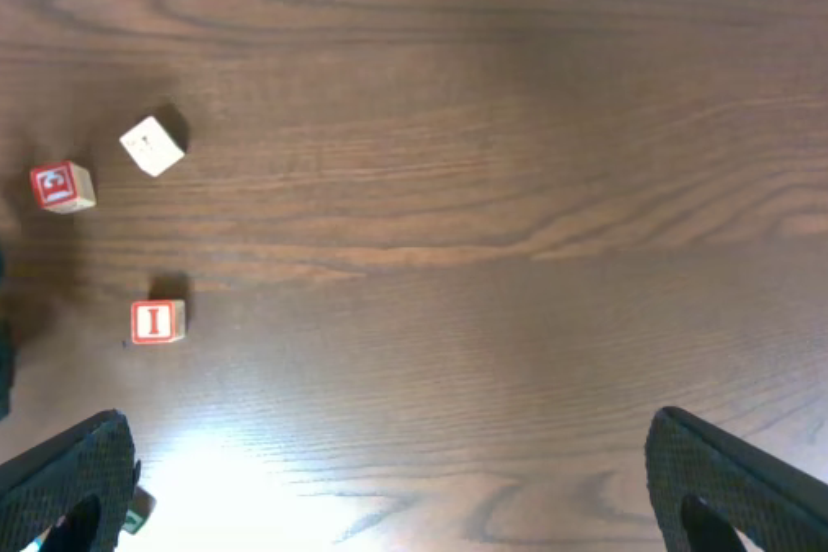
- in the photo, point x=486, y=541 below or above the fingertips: below
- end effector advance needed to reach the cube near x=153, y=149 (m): 0.324
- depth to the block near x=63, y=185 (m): 0.393
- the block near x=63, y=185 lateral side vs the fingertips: left
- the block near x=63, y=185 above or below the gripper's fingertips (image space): above
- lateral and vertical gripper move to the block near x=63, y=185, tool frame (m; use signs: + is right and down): -0.240, 0.045
